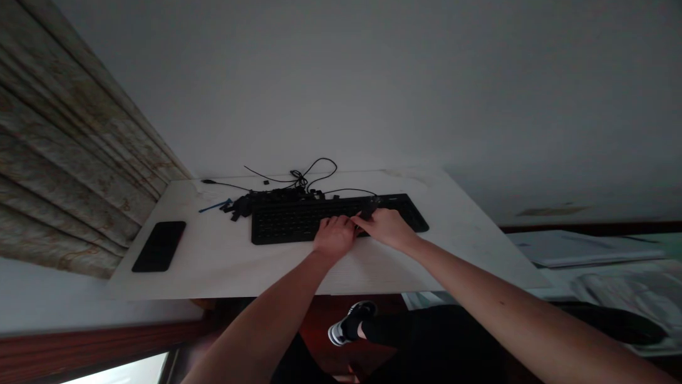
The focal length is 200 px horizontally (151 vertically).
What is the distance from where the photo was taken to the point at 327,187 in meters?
0.585

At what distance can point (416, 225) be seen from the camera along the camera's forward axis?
515mm

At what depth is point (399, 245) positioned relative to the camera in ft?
1.164

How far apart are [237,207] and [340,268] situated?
32.9 cm

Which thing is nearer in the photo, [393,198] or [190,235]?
[190,235]

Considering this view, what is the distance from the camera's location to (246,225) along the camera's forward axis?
0.448 meters

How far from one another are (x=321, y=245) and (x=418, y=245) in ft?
0.553

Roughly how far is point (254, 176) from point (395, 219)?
43.6cm

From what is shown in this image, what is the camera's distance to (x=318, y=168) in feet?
1.999

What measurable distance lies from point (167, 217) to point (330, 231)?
42.6 cm

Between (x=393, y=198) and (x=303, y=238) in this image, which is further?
(x=393, y=198)

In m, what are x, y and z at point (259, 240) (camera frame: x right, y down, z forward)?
(-0.190, 0.151, 0.417)

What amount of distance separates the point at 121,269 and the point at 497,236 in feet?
2.783

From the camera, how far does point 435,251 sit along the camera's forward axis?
345 mm

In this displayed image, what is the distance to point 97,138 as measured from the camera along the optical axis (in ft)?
0.921

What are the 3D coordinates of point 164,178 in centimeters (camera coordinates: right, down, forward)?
(-53.3, -5.9, 49.0)

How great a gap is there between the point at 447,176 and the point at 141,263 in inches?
33.82

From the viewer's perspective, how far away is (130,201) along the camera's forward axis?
0.347 m

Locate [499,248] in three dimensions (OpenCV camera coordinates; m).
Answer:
(0.334, 0.168, 0.518)

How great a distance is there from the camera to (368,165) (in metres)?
0.663
